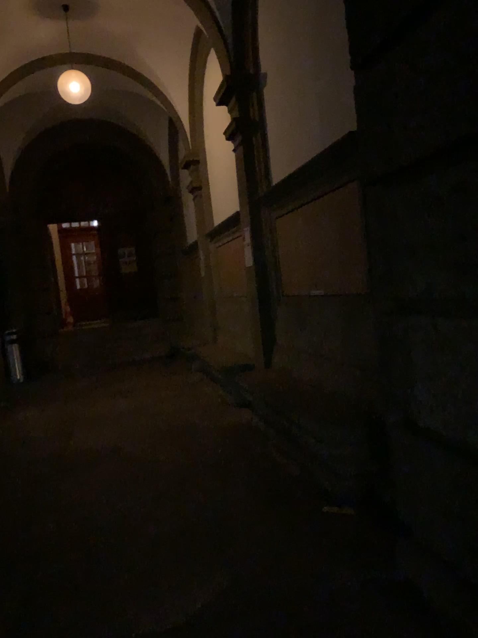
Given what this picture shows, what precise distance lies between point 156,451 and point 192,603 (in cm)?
235

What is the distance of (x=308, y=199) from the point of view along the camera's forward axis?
4.35 meters

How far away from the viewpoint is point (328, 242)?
13.4ft

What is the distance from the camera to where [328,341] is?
166 inches

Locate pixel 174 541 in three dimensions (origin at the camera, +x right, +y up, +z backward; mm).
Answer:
(-359, -1290, -3004)

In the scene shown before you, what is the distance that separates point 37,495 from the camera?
12.8 feet

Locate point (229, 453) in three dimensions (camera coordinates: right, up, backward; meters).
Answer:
(-0.07, -1.18, -4.45)

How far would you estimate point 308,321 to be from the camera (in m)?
4.55

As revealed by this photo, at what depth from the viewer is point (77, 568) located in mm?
2811

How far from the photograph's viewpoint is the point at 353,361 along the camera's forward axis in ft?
12.2

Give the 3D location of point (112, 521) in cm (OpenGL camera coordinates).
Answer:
(-79, -132, -336)

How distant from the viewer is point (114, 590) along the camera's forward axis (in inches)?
101

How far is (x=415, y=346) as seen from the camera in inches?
83.8

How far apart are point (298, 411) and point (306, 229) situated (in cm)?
150
